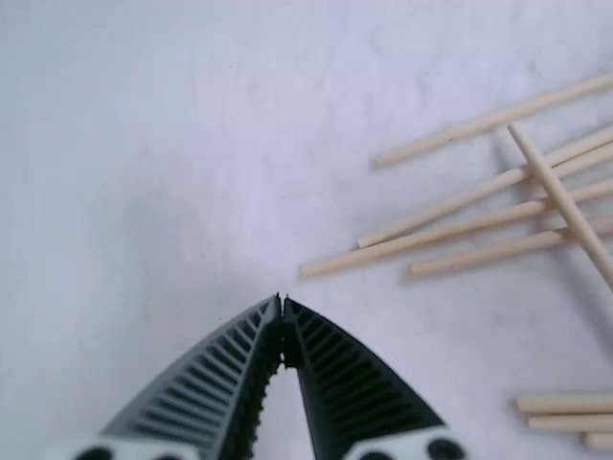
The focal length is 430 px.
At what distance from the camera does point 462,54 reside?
18.0 cm

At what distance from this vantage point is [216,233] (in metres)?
0.19

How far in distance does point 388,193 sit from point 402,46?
66 mm

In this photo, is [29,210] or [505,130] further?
[29,210]

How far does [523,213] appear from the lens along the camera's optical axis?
0.16 metres

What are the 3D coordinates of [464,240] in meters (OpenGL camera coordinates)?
(0.059, -0.003, -0.162)

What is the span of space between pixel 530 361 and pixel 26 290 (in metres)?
0.23

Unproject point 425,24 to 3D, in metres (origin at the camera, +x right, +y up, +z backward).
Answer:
(0.051, 0.089, -0.187)

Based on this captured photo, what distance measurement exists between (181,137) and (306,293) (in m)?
0.10

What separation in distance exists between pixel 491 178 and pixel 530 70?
4.6cm

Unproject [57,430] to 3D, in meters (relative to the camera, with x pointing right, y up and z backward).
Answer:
(-0.111, -0.089, -0.193)

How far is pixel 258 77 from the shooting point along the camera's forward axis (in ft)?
0.68

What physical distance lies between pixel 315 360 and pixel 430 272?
0.07 meters

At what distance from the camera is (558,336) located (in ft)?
0.48

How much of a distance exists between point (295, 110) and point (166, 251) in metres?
0.09

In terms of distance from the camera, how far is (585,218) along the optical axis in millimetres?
151

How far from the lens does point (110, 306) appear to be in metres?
0.20

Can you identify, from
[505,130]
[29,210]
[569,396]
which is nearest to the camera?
[569,396]

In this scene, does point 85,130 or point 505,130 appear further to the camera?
point 85,130

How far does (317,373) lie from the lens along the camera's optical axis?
10.0cm

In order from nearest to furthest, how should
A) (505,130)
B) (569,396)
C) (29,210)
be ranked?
(569,396), (505,130), (29,210)

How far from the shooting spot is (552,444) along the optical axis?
0.461 ft

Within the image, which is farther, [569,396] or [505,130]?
[505,130]
